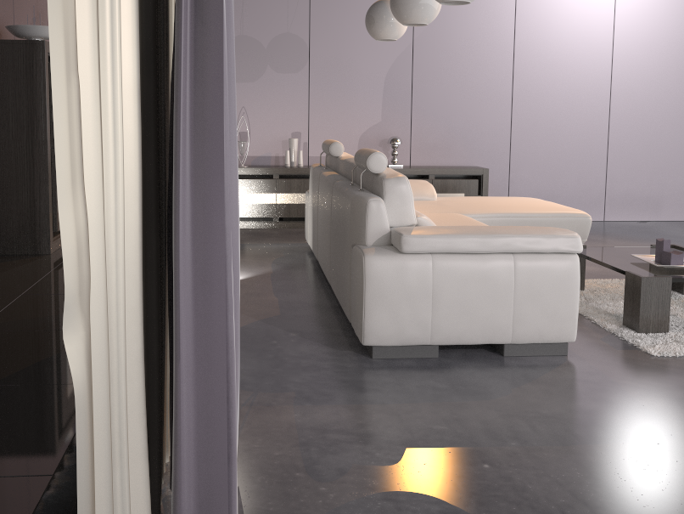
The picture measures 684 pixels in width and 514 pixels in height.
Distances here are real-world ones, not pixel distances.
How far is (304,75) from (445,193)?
1743 millimetres

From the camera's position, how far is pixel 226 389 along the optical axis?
1.55 m

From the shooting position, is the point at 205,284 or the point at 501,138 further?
the point at 501,138

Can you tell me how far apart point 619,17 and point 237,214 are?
6788 mm

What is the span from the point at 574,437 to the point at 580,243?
3.29 ft

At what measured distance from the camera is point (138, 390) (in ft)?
4.90

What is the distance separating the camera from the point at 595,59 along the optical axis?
7.39m

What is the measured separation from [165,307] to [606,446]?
4.67ft

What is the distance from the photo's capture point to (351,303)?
3.41 m

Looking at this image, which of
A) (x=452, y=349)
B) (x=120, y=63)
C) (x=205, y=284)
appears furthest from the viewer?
(x=452, y=349)

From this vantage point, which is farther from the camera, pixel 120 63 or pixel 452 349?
pixel 452 349

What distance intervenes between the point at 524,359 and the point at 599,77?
504 centimetres

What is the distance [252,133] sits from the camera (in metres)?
7.09

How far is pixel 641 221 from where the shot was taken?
776cm

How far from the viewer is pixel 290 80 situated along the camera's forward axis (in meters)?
7.04

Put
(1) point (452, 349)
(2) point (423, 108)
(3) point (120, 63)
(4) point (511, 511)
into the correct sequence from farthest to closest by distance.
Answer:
(2) point (423, 108) → (1) point (452, 349) → (4) point (511, 511) → (3) point (120, 63)

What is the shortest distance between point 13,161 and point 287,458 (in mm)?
2303

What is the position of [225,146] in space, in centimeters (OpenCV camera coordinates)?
(-24, -23, 155)

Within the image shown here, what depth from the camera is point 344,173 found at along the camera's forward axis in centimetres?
453

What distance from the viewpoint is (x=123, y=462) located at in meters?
1.29

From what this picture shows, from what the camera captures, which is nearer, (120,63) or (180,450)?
(120,63)

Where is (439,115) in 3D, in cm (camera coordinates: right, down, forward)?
(95, -137, 729)

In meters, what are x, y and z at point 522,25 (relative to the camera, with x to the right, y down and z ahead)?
(1.75, -2.24, 7.23)
